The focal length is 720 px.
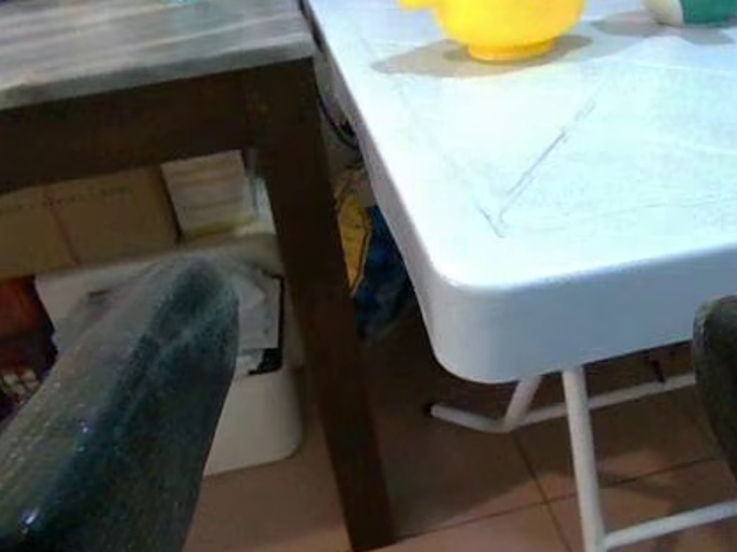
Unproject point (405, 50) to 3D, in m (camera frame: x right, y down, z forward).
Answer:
(0.027, -0.166, 0.522)

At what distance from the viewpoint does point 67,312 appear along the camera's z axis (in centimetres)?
114.0

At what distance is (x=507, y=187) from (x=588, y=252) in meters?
0.07

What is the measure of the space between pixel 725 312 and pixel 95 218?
112.1 cm

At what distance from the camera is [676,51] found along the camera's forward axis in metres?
0.44

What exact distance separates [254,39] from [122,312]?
1.809 ft

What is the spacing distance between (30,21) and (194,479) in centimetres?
83.3

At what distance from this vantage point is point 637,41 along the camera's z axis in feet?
1.53

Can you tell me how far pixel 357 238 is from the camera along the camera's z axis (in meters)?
0.99

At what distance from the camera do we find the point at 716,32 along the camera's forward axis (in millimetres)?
462

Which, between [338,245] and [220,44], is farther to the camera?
[338,245]

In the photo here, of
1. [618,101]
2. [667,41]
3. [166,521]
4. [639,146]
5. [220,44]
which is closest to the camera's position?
[166,521]

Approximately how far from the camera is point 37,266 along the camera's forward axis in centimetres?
112.9

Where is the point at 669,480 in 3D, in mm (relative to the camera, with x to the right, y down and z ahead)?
(431, 294, 1002)

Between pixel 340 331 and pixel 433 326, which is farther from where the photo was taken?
pixel 340 331

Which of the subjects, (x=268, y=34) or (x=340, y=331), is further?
(x=340, y=331)

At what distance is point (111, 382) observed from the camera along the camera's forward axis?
0.230 ft

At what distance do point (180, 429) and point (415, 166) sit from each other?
0.907 feet

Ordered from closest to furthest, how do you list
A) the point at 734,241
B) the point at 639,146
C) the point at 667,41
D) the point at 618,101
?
the point at 734,241 → the point at 639,146 → the point at 618,101 → the point at 667,41

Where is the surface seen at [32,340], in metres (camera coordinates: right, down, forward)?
(-0.542, 0.104, 1.198)

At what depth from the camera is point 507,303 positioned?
0.24 meters

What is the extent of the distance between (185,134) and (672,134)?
16.94 inches

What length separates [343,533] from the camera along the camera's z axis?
1.01 meters
